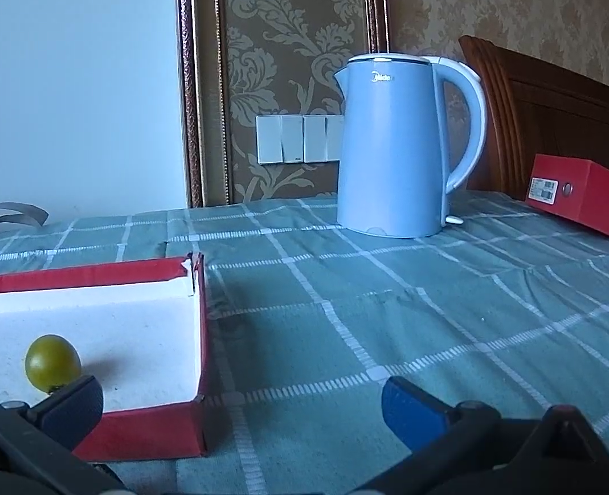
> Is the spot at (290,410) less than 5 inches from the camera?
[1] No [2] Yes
1
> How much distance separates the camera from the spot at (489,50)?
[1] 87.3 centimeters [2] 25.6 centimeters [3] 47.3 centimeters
1
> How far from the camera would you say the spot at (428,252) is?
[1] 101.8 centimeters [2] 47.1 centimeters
2
